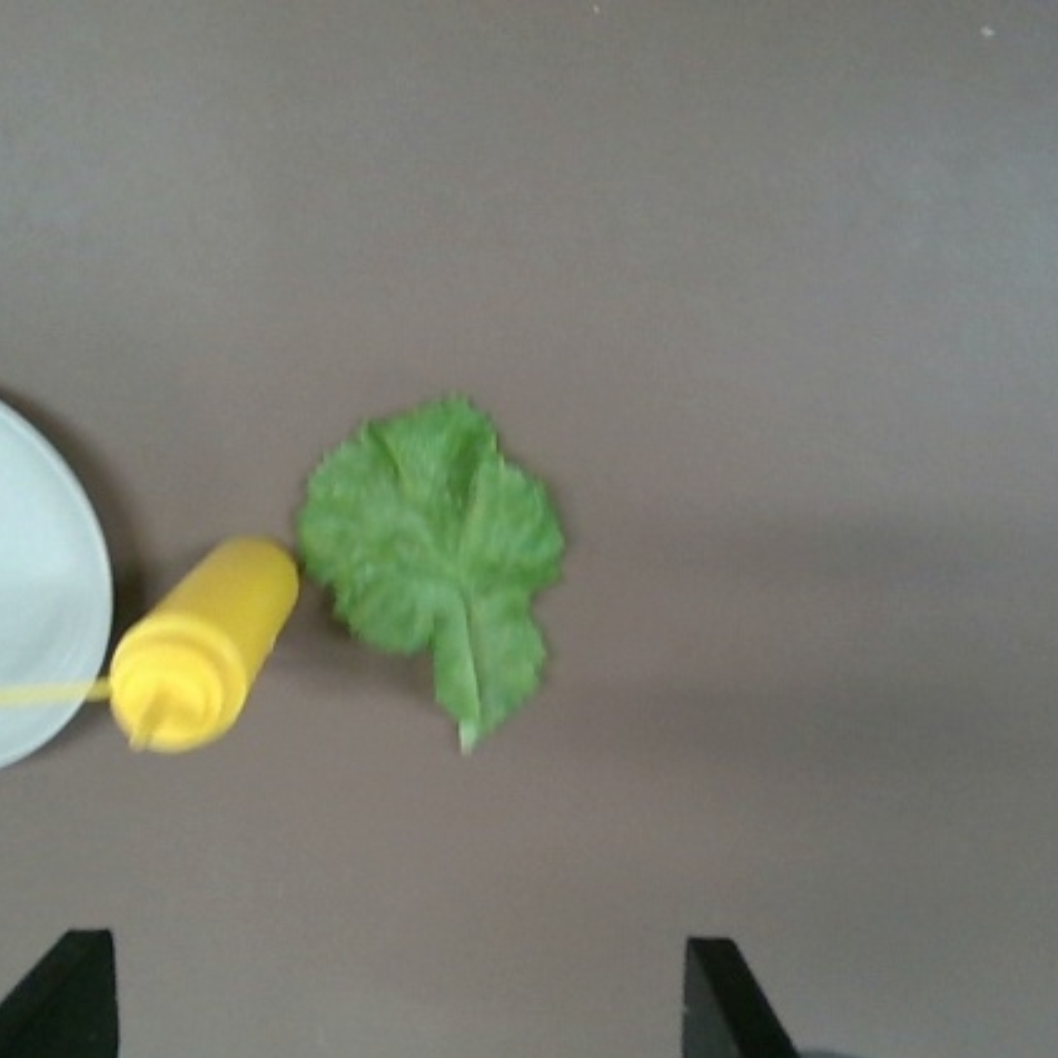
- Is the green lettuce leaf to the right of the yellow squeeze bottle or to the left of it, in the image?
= right
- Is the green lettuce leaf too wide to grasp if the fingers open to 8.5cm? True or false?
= true
